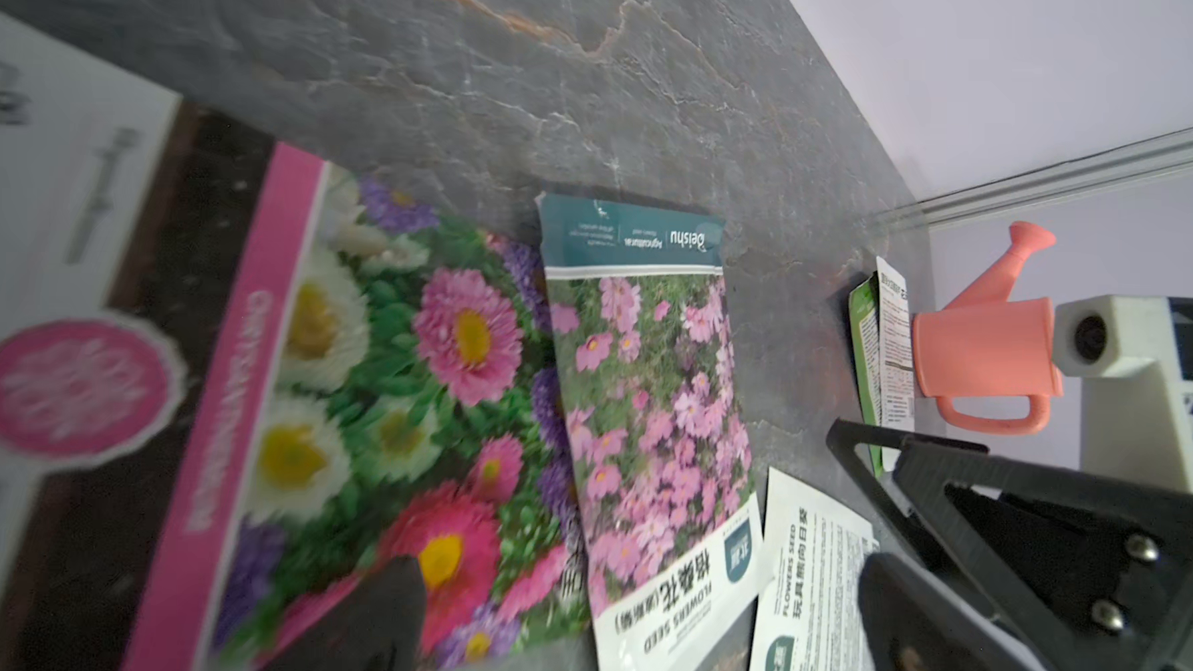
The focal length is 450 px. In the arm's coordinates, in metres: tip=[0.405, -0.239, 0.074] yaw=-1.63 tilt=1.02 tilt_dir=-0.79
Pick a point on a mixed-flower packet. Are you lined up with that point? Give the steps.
Mixed-flower packet: at (401, 361)
Going straight down, the gripper lands at: (495, 542)
Offset right in the image: about -0.032 m
Offset up in the image: about 0.046 m
Image right, in the arm's axes = (cos(yaw), sin(yaw)) = (cos(-1.63), sin(-1.63)) = (-0.059, -0.998)
Image up, in the arm's axes = (-sin(yaw), cos(yaw)) = (0.998, -0.059)
Move = offset right * image right + offset up * image up = -0.032 * (-0.059, -0.998) + 0.046 * (0.998, -0.059) = (0.048, 0.029) m
New position = tip + move = (0.405, -0.239) + (0.048, 0.029) = (0.453, -0.210) m
Length of the move = sqrt(0.048^2 + 0.029^2) = 0.056 m
Lined up (within 0.02 m)? 0.056 >= 0.02, so no
